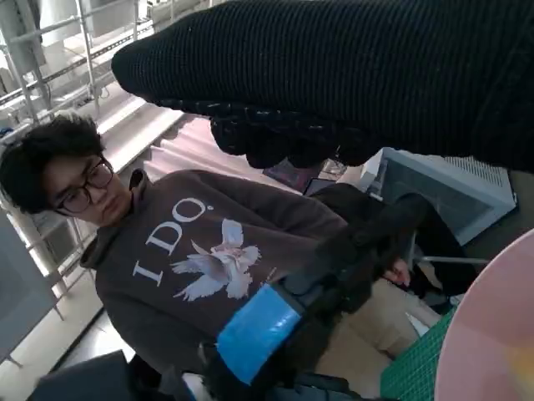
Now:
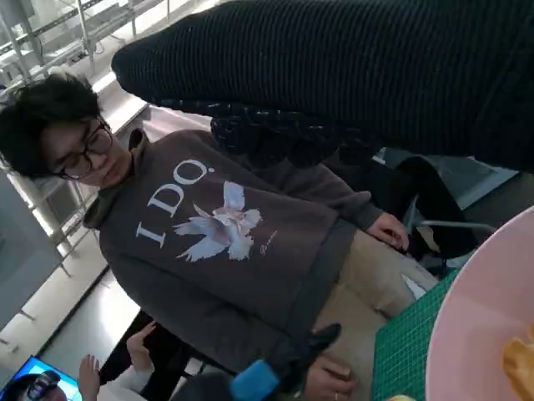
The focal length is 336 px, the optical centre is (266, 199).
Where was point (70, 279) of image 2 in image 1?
[63, 322]
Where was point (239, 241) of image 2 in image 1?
[237, 278]
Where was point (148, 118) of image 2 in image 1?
[149, 158]
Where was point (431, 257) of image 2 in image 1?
[435, 295]
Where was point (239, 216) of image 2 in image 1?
[238, 253]
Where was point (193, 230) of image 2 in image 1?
[192, 268]
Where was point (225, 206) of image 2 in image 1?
[224, 243]
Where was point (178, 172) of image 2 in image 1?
[177, 210]
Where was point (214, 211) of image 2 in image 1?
[213, 249]
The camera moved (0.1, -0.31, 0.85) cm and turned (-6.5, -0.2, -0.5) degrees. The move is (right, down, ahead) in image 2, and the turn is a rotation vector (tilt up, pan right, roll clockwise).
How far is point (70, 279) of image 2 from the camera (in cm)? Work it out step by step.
In image 1: (63, 322)
Lens distortion: small
Without the rotation = (63, 322) rotated by (6.5, 0.2, 0.5) degrees = (70, 278)
Shift in y = 278 - 279 = -1 px, too small to triangulate
Depth ~ 428.8 cm
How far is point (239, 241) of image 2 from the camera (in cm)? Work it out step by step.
In image 1: (237, 278)
Lens distortion: small
Without the rotation = (237, 278) rotated by (6.5, 0.2, 0.5) degrees = (238, 238)
Shift in y = 238 - 241 = -3 px, too small to triangulate
Depth ~ 63.8 cm
